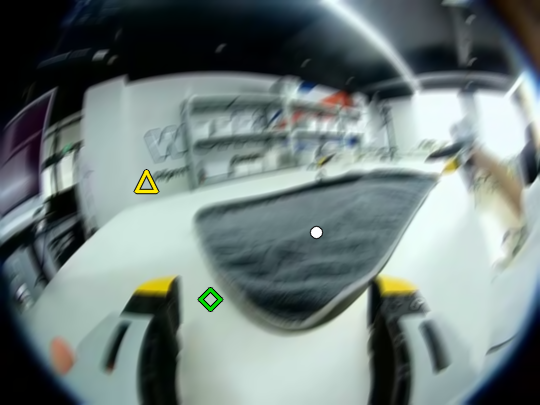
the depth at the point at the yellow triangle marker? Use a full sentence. From where the picture was taken, the point at the yellow triangle marker is about 6.9 feet away.
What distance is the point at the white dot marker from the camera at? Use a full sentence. In this image, the depth of the point at the white dot marker is roughly 0.8 feet.
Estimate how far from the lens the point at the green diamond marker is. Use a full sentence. The point at the green diamond marker has a depth from the camera of 0.4 feet.
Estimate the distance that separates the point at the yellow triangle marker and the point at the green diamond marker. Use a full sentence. The direct distance between the point at the yellow triangle marker and the point at the green diamond marker works out to 8.8 feet.
